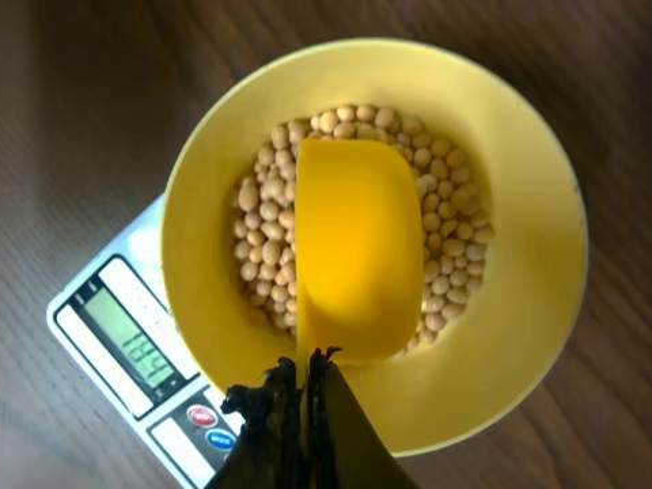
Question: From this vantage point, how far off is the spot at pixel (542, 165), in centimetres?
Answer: 12.4 cm from the camera.

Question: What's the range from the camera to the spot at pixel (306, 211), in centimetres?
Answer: Somewhere near 12.1 cm.

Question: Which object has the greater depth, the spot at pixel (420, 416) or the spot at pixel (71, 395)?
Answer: I'd go with the spot at pixel (71, 395).

